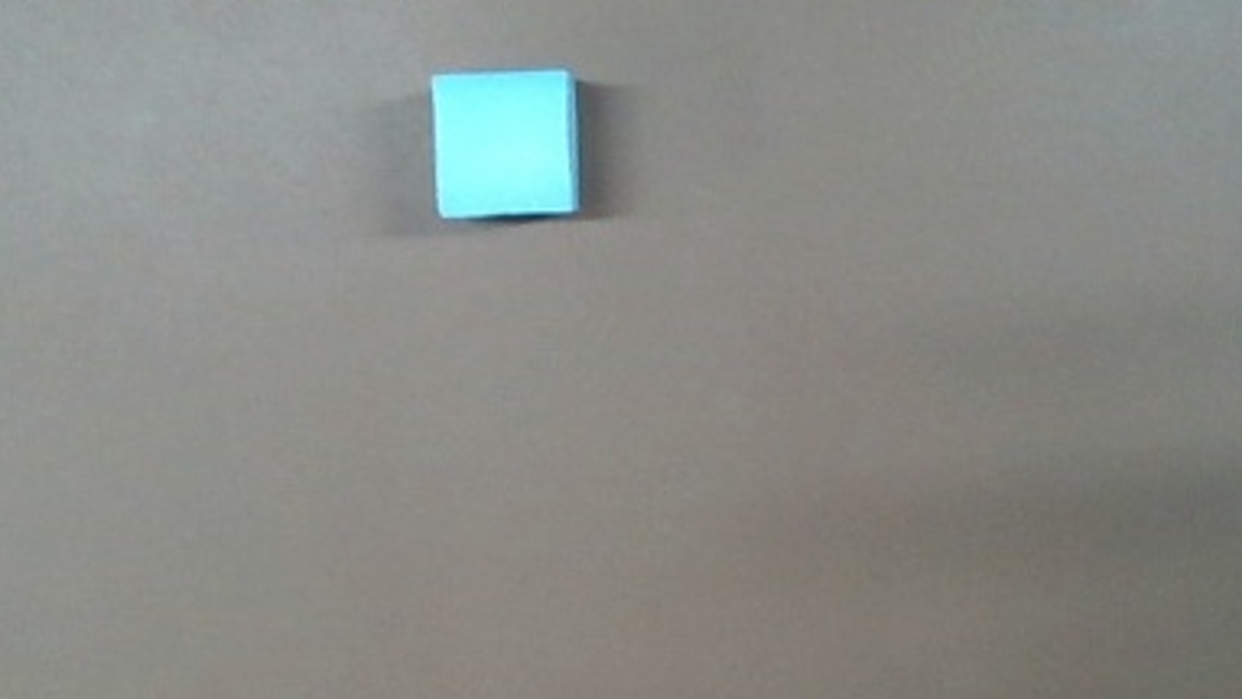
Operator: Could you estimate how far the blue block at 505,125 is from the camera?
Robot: Roughly 54.4 centimeters.
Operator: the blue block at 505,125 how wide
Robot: The blue block at 505,125: about 6.1 centimeters.
